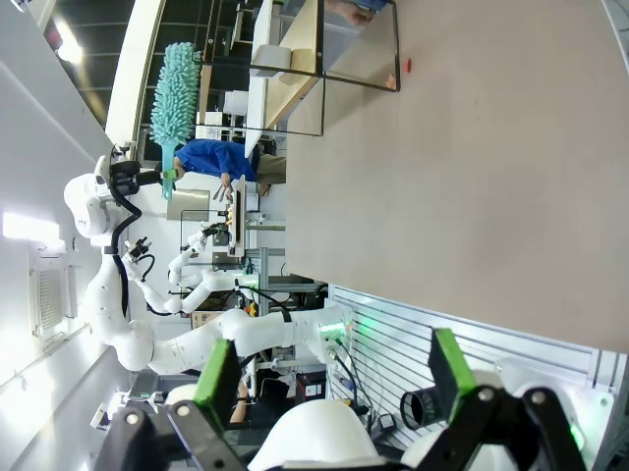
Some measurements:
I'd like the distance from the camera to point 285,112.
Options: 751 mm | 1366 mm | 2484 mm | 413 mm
751 mm
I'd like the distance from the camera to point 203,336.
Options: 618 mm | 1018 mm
1018 mm
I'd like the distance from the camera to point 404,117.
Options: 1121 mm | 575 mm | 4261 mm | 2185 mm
575 mm
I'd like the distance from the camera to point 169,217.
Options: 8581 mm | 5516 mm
5516 mm
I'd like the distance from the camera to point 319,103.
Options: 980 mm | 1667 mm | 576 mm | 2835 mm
980 mm
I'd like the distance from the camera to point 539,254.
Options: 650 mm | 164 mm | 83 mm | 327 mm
327 mm
